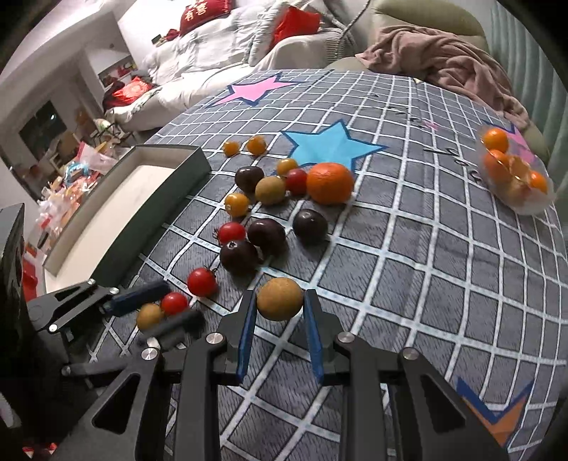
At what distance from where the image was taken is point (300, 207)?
0.19 m

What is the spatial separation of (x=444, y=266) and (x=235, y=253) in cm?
15.8

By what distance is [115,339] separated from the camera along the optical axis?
15.2 cm

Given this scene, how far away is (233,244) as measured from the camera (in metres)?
0.15

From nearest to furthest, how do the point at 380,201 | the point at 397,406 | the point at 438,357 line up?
the point at 397,406 < the point at 438,357 < the point at 380,201

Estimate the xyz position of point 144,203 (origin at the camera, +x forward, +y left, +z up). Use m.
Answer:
(0.190, 0.137, 0.040)

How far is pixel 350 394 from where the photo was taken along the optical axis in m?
0.05

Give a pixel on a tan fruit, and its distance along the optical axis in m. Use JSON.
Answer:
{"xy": [279, 299], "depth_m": 0.110}

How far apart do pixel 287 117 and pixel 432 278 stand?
28.5cm

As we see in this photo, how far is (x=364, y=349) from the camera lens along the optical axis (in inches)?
2.65

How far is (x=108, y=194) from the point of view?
297 mm

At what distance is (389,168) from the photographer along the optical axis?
7.59 inches

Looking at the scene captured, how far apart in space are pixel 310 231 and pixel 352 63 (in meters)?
0.85

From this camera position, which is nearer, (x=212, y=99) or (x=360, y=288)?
(x=360, y=288)

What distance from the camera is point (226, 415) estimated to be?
10.8 centimetres

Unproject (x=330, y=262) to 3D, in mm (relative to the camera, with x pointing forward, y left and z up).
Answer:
(155, -38, -14)

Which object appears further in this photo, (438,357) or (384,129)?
(384,129)

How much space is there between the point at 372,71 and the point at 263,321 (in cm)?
87.0
